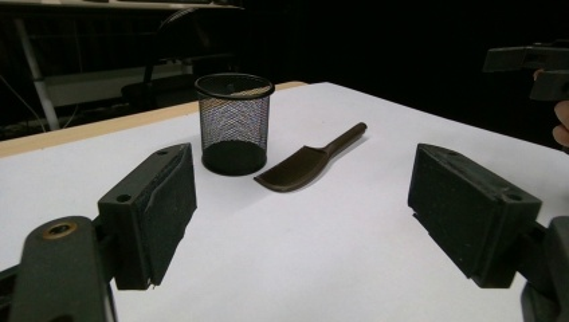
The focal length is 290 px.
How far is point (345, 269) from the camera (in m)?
0.24
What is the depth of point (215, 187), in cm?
32.5
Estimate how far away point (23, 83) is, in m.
1.41
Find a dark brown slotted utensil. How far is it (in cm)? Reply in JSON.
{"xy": [291, 175], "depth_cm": 34.8}
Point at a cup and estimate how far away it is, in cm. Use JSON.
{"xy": [224, 121], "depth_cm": 31.0}
